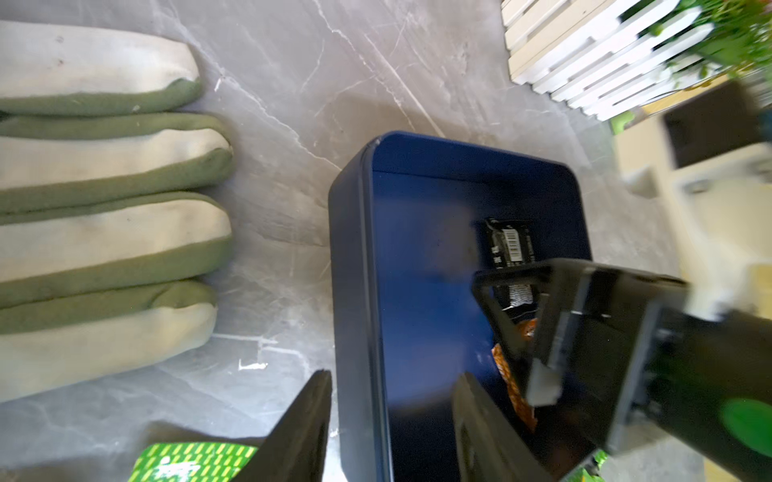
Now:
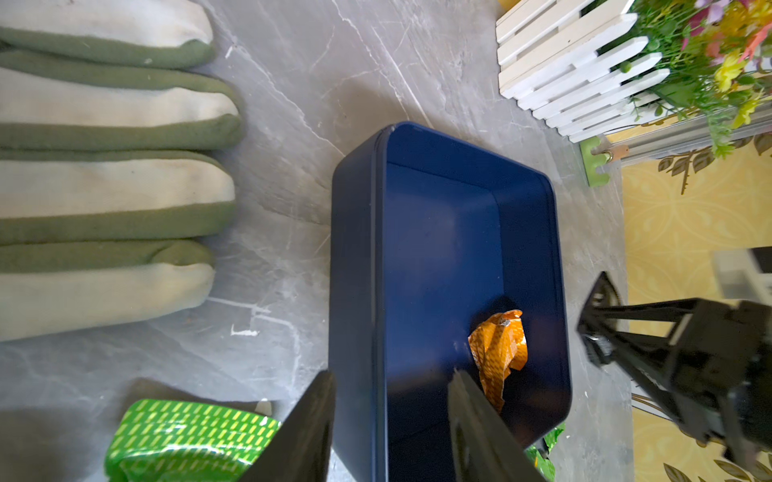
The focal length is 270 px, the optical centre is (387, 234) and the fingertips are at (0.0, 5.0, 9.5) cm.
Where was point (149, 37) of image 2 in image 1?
[135, 84]
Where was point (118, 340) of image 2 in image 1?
[128, 385]
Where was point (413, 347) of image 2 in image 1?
[425, 365]
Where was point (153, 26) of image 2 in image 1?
[139, 72]
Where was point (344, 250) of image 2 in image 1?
[342, 271]
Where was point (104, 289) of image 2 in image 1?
[108, 339]
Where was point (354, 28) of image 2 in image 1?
[345, 38]
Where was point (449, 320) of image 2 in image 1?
[467, 333]
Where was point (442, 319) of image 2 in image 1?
[459, 332]
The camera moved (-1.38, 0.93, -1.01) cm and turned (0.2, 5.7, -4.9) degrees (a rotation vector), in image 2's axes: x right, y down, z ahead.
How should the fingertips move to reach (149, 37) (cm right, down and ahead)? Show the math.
In image 1: (135, 84)
Lens distortion: small
Without the rotation = (135, 84) rotated by (-0.2, -5.7, 4.9) degrees = (96, 45)
Parallax in x = 96 - 149 = -53 px
Pixels from centre = 96 - 387 = -291 px
Depth = (focal length * move right - pixels from centre * move ahead) / parallax = (270 * (-1.38) - (-291) * (-1.01)) / (-53) = (-372.6 - 293.91) / (-53) = -666.51 / (-53) = 12.6 cm
Right of the camera ≈ -11.2 cm
Down from the camera ≈ -8.7 cm
Offset = (right, down, depth) - fingertips = (-11.2, -8.7, 12.6) - (0.0, 5.0, 9.5) = (-11.2, -13.7, 3.1) cm
Between the fingers? no
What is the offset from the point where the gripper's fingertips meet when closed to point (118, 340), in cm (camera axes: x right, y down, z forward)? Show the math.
In image 1: (128, 385)
Lens distortion: small
Without the rotation = (128, 385) rotated by (-0.2, -5.7, 4.9) degrees = (56, 377)
Parallax in x = 56 - 118 = -62 px
Pixels from centre = 56 - 387 = -331 px
Depth = (focal length * move right - pixels from centre * move ahead) / parallax = (270 * (-1.38) - (-331) * (-1.01)) / (-62) = (-372.6 - 334.31) / (-62) = -706.91 / (-62) = 11.4 cm
Right of the camera ≈ -11.4 cm
Down from the camera ≈ 4.3 cm
Offset = (right, down, depth) - fingertips = (-11.4, 4.3, 11.4) - (0.0, 5.0, 9.5) = (-11.4, -0.7, 1.9) cm
Between the fingers? no
